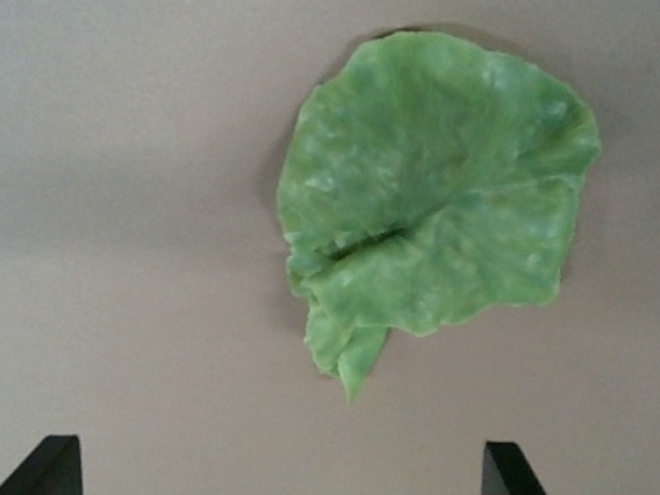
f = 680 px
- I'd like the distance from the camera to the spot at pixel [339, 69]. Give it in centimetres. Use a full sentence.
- The spot at pixel [339, 69] is at a depth of 20.6 cm.
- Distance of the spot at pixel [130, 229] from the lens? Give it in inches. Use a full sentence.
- The spot at pixel [130, 229] sits 9.6 in from the camera.
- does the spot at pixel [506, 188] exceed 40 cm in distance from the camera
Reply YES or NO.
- NO
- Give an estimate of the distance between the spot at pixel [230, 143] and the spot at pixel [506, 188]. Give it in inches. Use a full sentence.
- Measured point to point, the spot at pixel [230, 143] and the spot at pixel [506, 188] are 3.6 in apart.
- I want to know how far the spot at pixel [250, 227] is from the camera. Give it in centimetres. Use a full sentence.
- Seen from the camera, the spot at pixel [250, 227] lies at a depth of 24.1 cm.
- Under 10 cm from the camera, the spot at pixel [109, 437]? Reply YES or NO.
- NO
